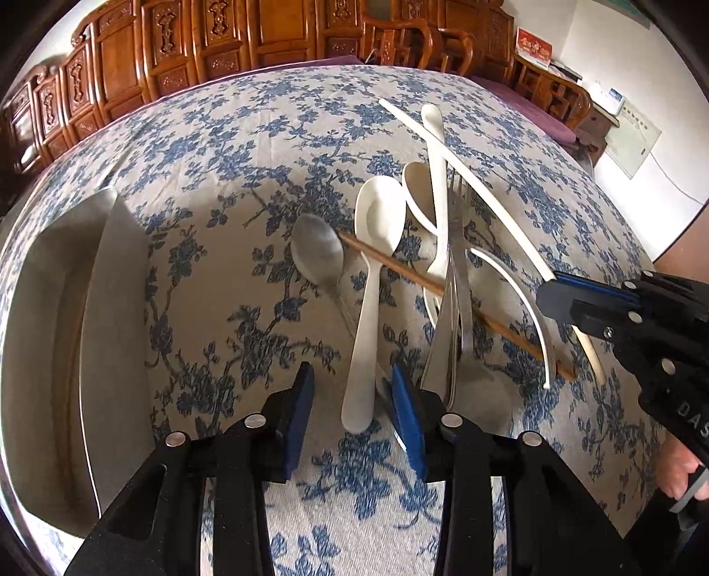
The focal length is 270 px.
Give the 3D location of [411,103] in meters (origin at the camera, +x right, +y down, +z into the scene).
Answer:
(0.081, -0.280, 0.304)

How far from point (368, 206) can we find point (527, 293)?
11.5 cm

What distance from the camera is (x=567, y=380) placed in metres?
0.13

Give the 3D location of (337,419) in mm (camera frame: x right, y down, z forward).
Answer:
(-8, 56, 121)

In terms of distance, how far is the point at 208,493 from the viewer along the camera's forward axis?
0.10 meters

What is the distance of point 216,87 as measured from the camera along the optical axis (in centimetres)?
33.9

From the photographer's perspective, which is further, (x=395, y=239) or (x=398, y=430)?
(x=395, y=239)

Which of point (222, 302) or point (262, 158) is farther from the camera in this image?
point (262, 158)

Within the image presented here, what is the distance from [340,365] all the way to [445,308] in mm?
63

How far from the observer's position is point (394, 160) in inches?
8.66

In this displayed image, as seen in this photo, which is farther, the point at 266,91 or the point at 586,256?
the point at 266,91

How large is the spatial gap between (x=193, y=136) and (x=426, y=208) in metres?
0.28

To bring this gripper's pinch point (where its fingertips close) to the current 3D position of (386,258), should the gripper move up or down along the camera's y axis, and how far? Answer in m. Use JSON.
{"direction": "up", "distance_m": 0.060}

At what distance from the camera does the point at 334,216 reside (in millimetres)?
181

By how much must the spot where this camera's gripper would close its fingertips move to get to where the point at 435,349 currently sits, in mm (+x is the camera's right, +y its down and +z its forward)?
(42, -10, 3)

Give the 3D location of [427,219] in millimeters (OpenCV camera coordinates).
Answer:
(45, -50, 158)

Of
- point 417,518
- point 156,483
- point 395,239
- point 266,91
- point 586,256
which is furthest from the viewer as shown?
point 266,91

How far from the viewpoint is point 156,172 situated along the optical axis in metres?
0.21

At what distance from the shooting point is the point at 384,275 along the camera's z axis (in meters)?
0.16

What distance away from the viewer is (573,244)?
196 mm

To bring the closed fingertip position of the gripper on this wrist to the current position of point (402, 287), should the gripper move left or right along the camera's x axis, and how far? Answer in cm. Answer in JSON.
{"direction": "right", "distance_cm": 2.9}

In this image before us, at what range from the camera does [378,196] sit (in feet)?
0.57

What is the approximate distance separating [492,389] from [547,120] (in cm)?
112.4

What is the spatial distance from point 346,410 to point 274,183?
0.568 feet

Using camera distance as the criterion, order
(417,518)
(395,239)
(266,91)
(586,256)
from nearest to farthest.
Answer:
(417,518) → (395,239) → (586,256) → (266,91)

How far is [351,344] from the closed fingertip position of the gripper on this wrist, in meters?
0.01

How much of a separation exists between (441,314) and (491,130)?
32.2 centimetres
